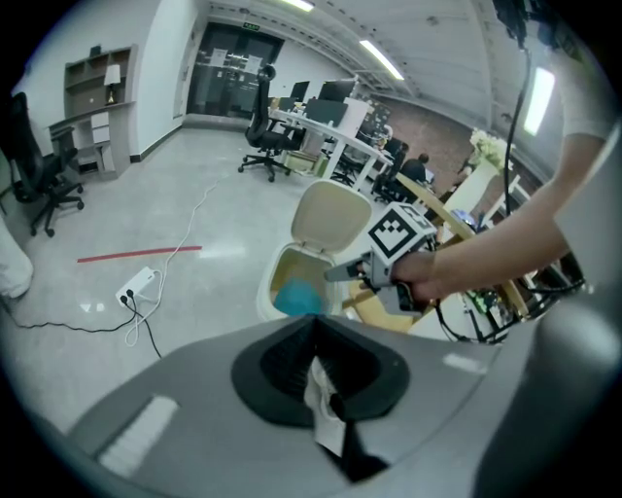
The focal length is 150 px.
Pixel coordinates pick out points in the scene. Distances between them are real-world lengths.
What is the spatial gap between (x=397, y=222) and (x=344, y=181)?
8.538ft

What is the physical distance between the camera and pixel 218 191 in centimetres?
111.2

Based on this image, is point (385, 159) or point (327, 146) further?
point (327, 146)

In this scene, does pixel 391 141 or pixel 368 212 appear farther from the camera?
pixel 391 141

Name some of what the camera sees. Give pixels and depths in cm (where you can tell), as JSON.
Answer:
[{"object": "power strip", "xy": [137, 286]}, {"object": "bin", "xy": [268, 292], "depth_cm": 32.1}, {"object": "white paper scrap", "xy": [321, 404]}]

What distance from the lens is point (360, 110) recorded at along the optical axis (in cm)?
96.9

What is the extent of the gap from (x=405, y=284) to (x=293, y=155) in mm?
2223

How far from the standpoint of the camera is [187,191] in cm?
95.9

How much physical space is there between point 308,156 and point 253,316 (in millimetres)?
2164

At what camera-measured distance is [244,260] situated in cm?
79.0

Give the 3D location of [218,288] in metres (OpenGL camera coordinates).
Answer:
(-0.459, -0.227, -0.624)

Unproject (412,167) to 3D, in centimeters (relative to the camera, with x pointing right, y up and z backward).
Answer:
(180.0, 133.5, -215.9)

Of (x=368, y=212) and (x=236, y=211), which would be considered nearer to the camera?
(x=368, y=212)

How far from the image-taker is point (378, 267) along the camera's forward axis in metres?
0.201

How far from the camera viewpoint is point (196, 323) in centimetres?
48.0

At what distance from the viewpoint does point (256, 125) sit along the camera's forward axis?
1203 mm

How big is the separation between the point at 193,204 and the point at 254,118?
108.7cm

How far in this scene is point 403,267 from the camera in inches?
7.17
